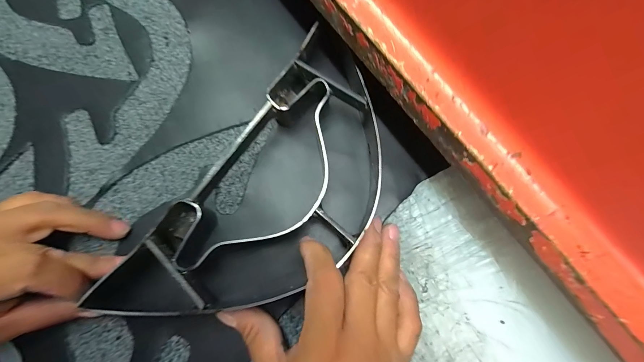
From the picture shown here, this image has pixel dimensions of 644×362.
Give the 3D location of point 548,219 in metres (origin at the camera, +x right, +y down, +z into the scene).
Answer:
(0.123, 0.021, 0.156)

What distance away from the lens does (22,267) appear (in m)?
0.16

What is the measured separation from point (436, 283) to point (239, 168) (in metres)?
0.18

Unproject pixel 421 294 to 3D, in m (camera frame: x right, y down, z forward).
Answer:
(0.074, 0.085, 0.213)

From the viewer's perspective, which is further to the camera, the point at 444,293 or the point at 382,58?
the point at 444,293

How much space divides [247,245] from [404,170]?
0.14 meters

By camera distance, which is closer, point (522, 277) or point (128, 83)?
point (522, 277)

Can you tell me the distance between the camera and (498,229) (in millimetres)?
223

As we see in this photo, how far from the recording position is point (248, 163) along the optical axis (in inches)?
9.11

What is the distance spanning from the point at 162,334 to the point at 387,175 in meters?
0.20

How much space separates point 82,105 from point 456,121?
0.29m

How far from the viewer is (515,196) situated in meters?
0.16

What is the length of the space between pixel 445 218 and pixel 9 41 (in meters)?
0.40

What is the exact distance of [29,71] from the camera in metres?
0.24

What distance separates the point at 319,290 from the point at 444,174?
138 millimetres

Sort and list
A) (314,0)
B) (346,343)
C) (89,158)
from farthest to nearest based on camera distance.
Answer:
(89,158) > (314,0) > (346,343)

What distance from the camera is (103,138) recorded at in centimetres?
23.1

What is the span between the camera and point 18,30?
0.815 ft

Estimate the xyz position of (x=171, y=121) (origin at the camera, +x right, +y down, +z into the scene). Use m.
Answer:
(-0.126, -0.050, 0.238)

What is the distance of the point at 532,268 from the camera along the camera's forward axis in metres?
0.22

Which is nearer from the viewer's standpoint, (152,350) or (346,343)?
(346,343)

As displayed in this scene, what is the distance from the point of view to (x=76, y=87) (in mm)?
241

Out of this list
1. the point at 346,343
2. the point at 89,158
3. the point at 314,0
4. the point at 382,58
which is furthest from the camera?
the point at 89,158
